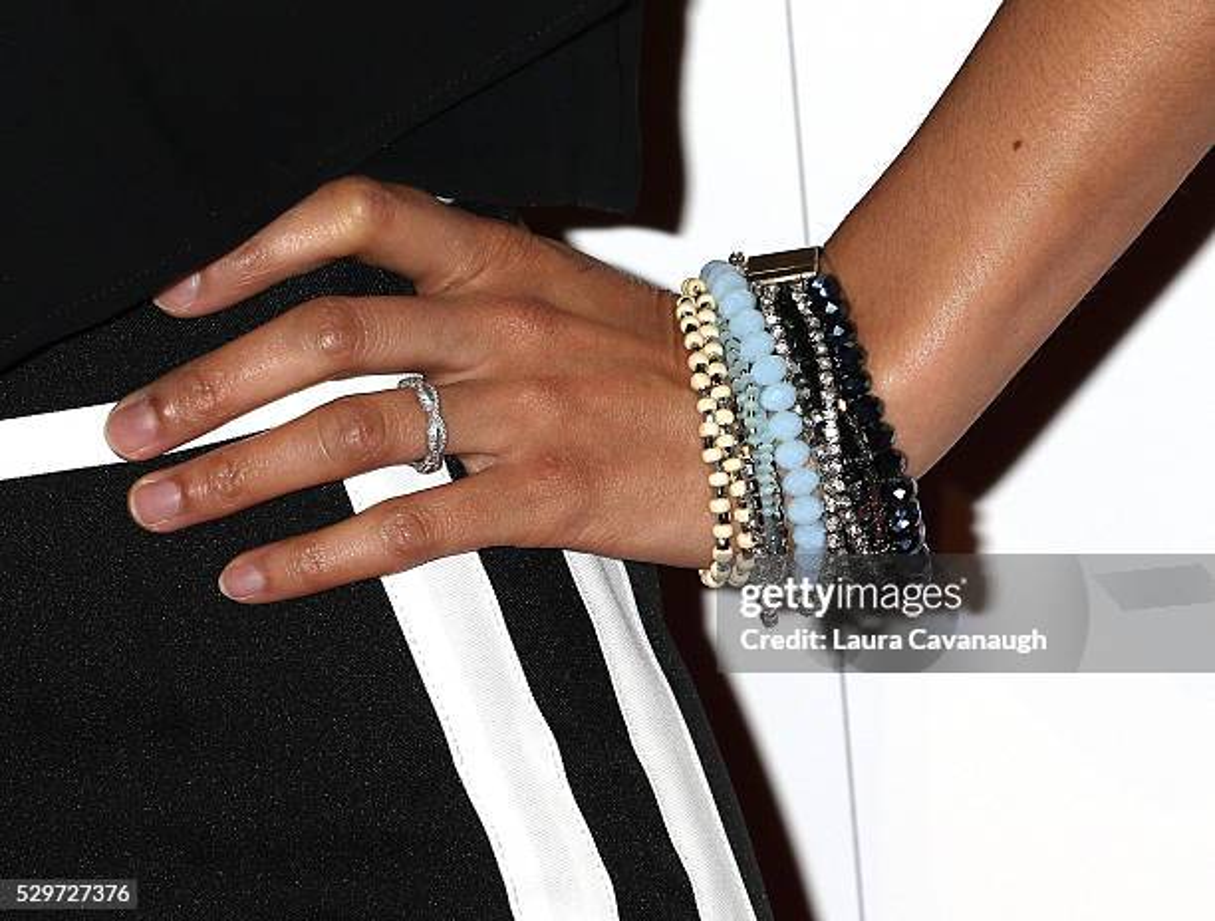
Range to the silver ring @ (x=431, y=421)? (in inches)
20.8 in

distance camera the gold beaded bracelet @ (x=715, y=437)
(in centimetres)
56.0 cm

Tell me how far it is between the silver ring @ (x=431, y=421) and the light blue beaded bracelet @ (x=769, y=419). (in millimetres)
76 mm

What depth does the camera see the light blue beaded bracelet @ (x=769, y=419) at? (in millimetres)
552 mm

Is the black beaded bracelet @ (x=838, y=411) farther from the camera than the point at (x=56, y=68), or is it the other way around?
The black beaded bracelet @ (x=838, y=411)

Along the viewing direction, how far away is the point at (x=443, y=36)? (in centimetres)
50.1 cm

